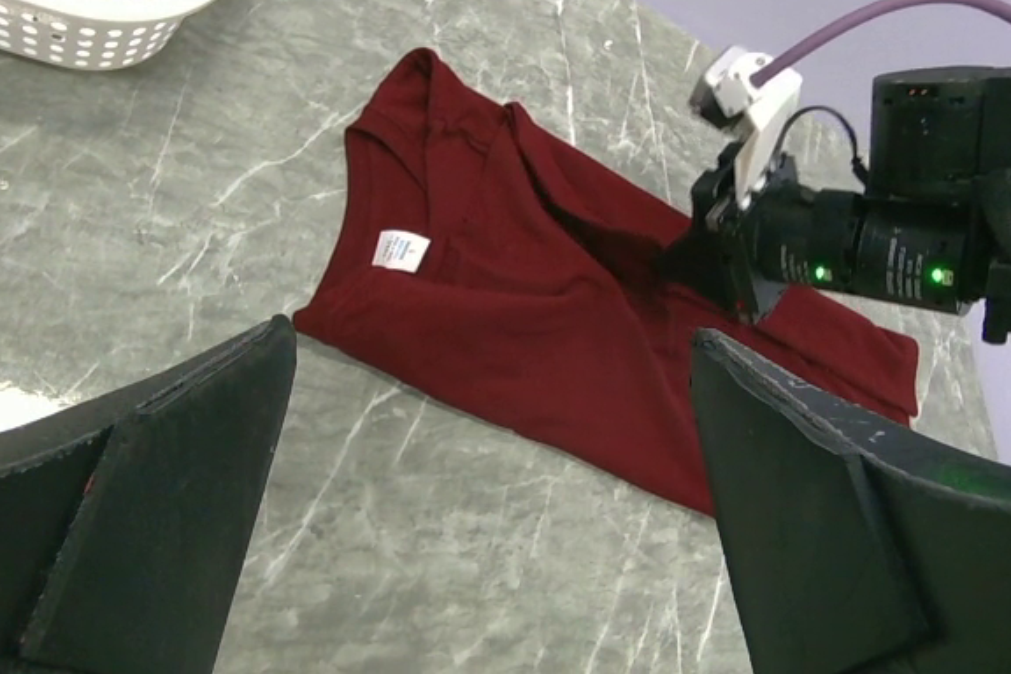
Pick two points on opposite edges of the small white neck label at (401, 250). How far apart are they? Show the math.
Physical size: about 3.0 cm
Edge pixels: (377, 246), (424, 255)
Size in pixels = sqrt((424 - 377)^2 + (255 - 246)^2) = 48 px
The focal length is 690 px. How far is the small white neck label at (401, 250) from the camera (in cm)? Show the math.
Depth = focal length * physical size / size in pixels = 690 * 3.0 / 48 = 43.1 cm
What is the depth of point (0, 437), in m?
0.083
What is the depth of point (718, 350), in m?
0.130
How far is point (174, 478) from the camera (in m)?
0.099
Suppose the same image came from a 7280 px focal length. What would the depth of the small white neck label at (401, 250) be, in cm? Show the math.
Depth = focal length * physical size / size in pixels = 7280 * 3.0 / 48 = 455.0 cm
